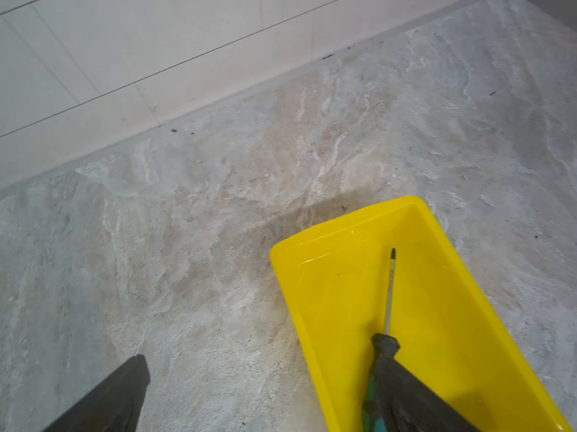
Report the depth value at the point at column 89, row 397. 6.3 centimetres
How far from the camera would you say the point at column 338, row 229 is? 27.7 centimetres
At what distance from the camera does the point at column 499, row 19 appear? 49.3 centimetres
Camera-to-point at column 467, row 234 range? 33.9 centimetres
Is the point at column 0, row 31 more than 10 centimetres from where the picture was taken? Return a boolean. true
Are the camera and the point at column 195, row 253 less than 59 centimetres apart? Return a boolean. true
